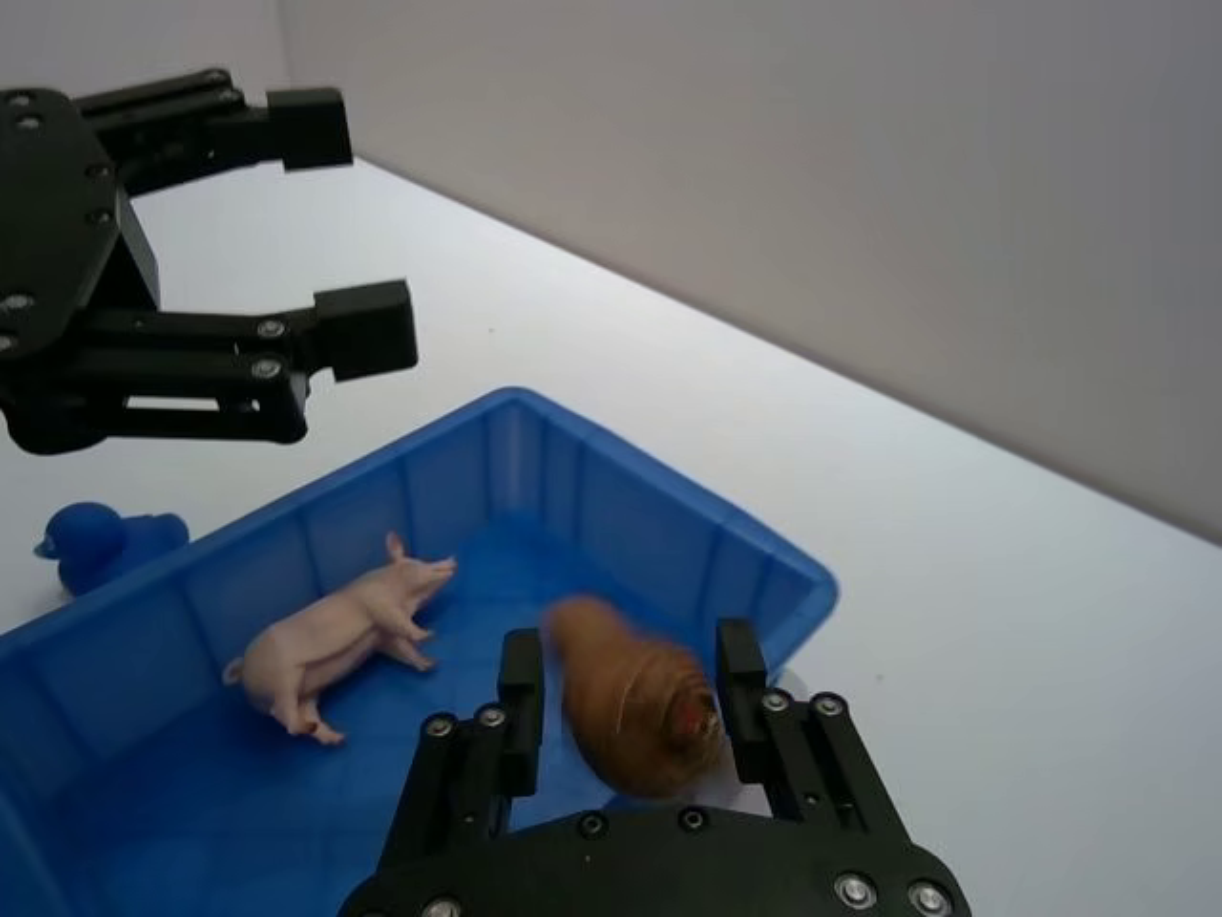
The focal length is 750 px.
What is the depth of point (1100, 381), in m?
0.424
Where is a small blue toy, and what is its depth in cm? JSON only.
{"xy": [98, 545], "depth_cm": 30.7}
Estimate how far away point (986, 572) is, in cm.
38.6
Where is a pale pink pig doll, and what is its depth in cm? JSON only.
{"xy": [344, 640], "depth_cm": 28.5}
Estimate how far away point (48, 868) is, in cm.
18.1
